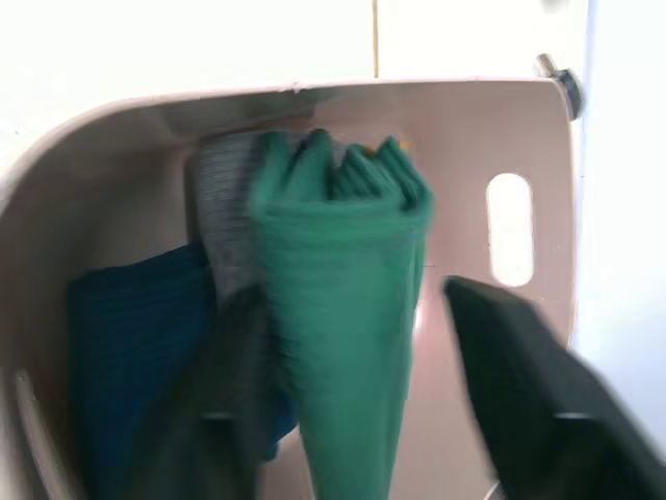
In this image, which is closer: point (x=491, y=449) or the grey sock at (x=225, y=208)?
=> Point (x=491, y=449).
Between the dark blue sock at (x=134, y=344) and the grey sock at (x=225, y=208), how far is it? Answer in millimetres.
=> About 47 millimetres.
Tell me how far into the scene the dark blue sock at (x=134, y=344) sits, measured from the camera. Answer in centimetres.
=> About 11.8 centimetres.
